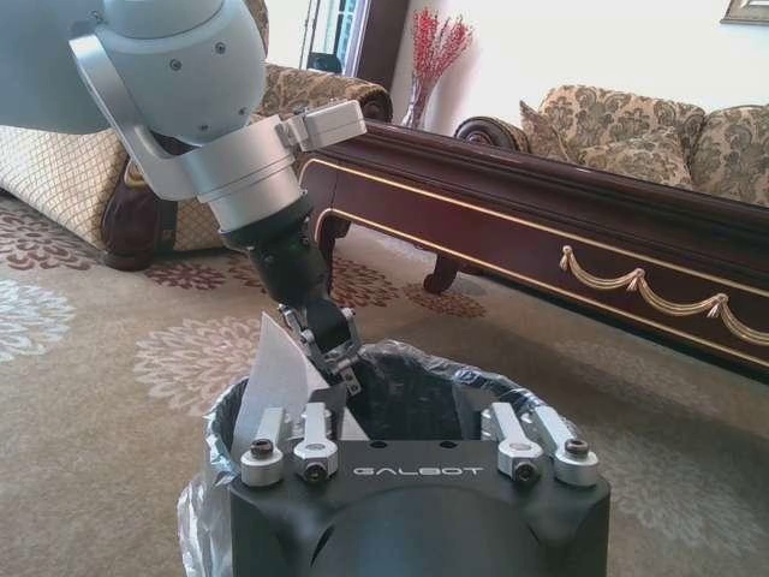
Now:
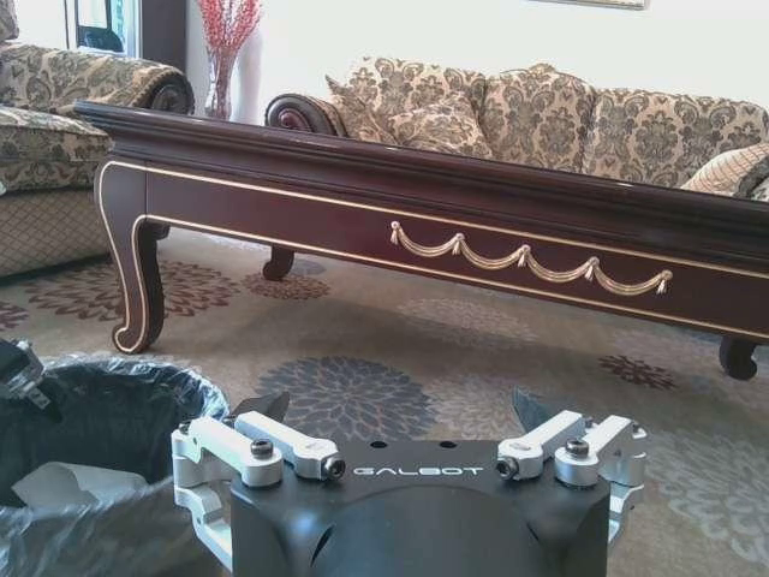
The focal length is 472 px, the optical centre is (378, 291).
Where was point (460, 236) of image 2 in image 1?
[640, 271]
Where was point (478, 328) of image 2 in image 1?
[644, 386]
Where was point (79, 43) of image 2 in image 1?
[309, 66]
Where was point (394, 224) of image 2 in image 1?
[566, 248]
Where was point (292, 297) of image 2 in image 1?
[447, 312]
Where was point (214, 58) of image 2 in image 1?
[417, 81]
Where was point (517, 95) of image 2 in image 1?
[743, 135]
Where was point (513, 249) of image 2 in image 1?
[705, 296]
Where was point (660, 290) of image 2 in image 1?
out of view
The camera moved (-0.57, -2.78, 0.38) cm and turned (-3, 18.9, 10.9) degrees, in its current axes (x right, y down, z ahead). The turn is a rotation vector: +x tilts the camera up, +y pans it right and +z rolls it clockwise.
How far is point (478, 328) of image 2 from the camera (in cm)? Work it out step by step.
In image 1: (644, 386)
Lens distortion: small
With the camera's turn undone = (644, 386) rotated by (3, -18.9, -10.9) degrees = (474, 319)
Shift in y = 319 − 328 = -9 px, too small to triangulate
Depth ≈ 149.6 cm
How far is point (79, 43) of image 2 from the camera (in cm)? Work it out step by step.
In image 1: (309, 66)
Lens distortion: small
With the camera's turn undone = (309, 66) rotated by (3, -18.9, -10.9) degrees = (78, 39)
Shift in y = 39 − 43 = -4 px, too small to triangulate
Depth ≈ 274.7 cm
